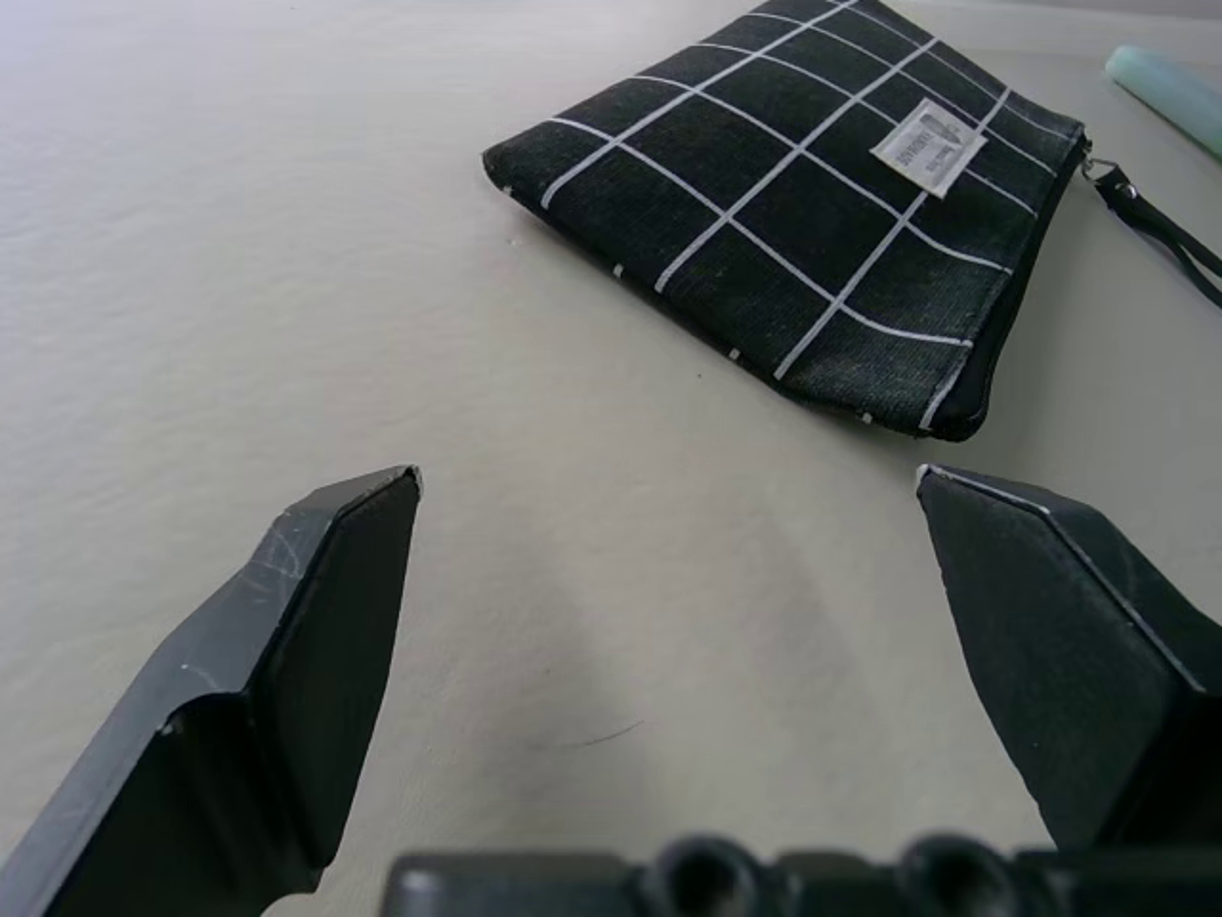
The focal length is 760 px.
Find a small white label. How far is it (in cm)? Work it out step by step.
Pixel: (930, 144)
Edge pixels: (900, 123), (960, 170)
Apparent size = sqrt((960 - 900)^2 + (170 - 123)^2) = 76 px
Actual size: about 2.3 cm
Depth = focal length * actual size / apparent size = 760 * 2.3 / 76 = 23.0 cm
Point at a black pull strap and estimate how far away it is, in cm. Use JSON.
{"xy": [1114, 186], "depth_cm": 27.3}
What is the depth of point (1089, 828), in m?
0.068
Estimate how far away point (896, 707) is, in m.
0.136
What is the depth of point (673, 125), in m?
0.201
